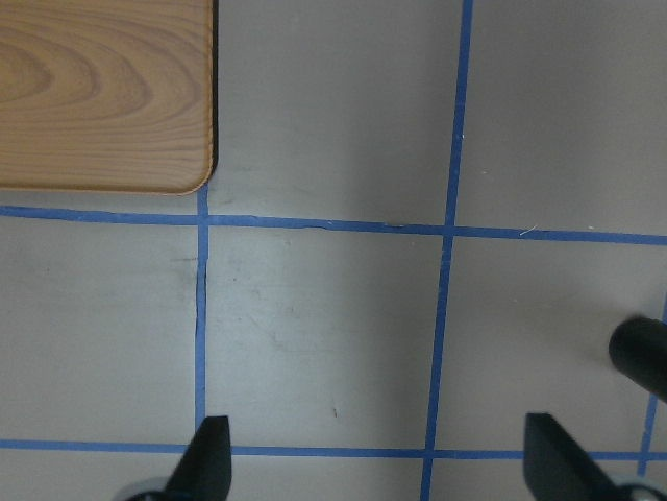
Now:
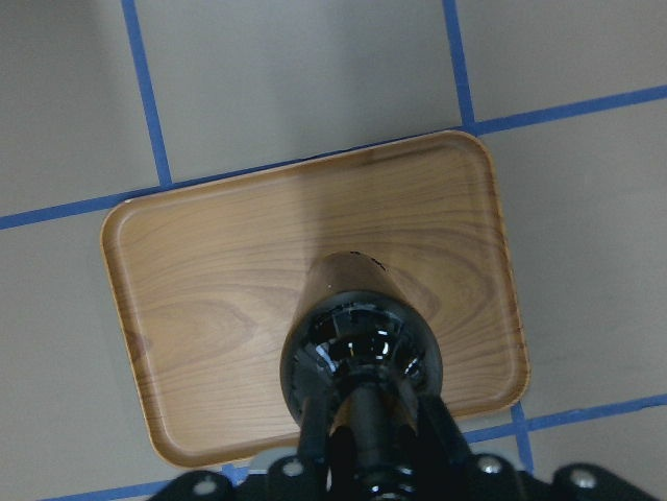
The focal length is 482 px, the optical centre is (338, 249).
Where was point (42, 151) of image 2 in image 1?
out of view
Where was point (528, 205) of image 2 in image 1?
[241, 29]
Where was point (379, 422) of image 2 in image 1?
moved
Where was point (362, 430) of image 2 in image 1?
moved
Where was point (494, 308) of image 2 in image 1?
[196, 110]
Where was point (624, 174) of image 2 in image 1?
[325, 24]
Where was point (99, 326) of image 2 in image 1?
out of view
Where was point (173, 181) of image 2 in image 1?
out of view
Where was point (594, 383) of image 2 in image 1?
[269, 196]
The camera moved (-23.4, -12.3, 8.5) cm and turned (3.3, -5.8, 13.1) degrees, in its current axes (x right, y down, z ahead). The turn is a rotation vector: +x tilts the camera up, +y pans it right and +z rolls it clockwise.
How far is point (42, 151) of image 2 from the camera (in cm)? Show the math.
Same point in image 1: out of view, so can't triangulate
Depth ≈ 38.5 cm
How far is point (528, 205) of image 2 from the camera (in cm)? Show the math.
Same point in image 1: (241, 29)
Lens distortion: small
Without the rotation = (241, 29) rotated by (-3.3, 5.8, -13.1) degrees = (250, 86)
Parallax in x = 250 - 528 = -278 px
Pixels from centre = 250 - 338 = -88 px
Depth = (focal length × move right - pixels from centre × move ahead) / parallax = (482 × (-23.4) - (-88) × 8.5) / (-278) = (-11278.8 - (-748)) / (-278) = -10530.8 / (-278) = 37.9 cm
